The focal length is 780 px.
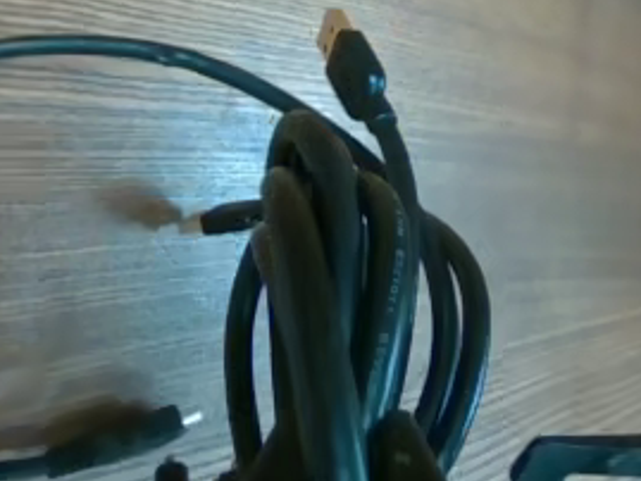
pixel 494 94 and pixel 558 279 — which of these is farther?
pixel 558 279

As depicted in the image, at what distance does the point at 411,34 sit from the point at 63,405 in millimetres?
213

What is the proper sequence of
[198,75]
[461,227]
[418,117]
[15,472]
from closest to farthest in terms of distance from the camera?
1. [15,472]
2. [198,75]
3. [418,117]
4. [461,227]

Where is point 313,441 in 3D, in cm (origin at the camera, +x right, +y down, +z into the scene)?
(-0.1, 1.9, 7.7)

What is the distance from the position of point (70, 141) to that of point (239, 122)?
0.07m

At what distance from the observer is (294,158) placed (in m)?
0.12

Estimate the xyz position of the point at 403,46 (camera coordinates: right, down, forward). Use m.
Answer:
(0.038, -0.088, 0.343)

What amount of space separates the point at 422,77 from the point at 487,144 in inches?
2.58

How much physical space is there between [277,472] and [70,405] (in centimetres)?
19.3

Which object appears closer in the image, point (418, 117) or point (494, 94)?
point (418, 117)

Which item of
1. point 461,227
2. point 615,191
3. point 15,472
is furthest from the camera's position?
point 615,191

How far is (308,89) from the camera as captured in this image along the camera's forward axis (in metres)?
0.31

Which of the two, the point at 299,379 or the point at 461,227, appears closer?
the point at 299,379

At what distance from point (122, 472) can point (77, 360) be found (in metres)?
0.04

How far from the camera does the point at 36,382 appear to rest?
0.24 meters

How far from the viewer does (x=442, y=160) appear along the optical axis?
1.226 feet

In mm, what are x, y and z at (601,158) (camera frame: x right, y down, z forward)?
(184, -54, 495)

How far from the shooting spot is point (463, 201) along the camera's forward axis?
0.39 metres

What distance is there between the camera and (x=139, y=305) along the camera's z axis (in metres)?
0.27

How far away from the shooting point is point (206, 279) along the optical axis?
11.13 inches

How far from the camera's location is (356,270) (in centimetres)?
9.9

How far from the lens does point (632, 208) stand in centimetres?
54.0
